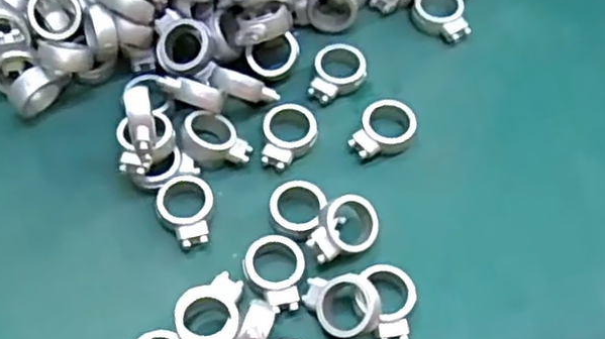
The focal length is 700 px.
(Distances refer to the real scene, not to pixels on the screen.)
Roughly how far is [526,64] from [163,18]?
0.190 meters

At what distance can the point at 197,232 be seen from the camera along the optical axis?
0.311 m

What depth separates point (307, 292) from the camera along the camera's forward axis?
0.300 metres

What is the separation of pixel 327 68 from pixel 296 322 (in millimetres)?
133

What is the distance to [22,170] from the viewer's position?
1.089ft

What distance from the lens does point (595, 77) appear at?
1.257 feet

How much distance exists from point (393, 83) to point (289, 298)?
5.25 inches

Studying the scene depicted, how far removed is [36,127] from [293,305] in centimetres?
15.8

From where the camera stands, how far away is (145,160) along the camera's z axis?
313 millimetres

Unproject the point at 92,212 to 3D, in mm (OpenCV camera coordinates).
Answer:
(-99, 20, 323)

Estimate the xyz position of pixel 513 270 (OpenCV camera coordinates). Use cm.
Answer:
(9.4, 4.6, 32.2)

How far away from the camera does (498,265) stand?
0.322 metres

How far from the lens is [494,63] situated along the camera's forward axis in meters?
0.386

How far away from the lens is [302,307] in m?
0.300

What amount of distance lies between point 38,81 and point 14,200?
5.8cm

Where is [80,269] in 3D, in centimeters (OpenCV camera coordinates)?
(-10.1, 4.5, 30.8)

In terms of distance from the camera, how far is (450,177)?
34.3cm

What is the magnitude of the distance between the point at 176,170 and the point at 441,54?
15.5cm
